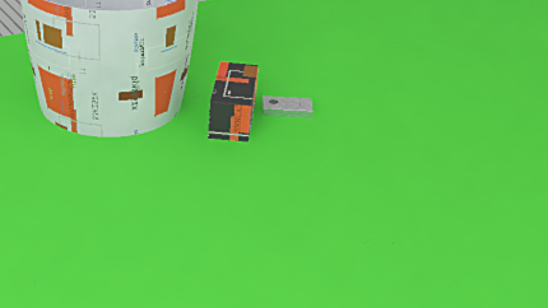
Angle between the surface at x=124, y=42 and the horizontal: 86 deg
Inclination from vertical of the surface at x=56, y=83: 7 deg
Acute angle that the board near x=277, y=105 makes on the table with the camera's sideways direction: 2 deg
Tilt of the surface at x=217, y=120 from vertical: 0 deg
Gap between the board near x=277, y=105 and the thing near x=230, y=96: 0.9 cm
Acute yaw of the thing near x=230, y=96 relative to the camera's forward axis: 1 deg
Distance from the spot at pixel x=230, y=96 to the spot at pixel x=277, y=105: 8.9 cm
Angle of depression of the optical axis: 32 deg
